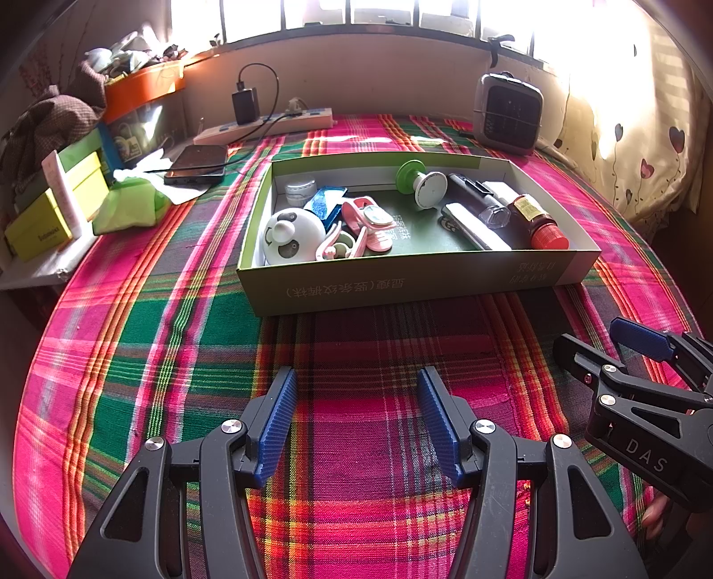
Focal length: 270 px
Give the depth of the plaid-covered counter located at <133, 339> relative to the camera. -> 0.138 m
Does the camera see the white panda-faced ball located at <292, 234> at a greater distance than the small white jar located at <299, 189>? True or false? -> False
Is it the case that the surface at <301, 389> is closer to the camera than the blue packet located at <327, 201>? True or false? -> True
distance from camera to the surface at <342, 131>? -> 0.371 m
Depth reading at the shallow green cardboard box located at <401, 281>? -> 0.136 m
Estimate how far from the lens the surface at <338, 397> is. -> 0.120 m
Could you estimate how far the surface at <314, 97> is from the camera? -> 0.463 m
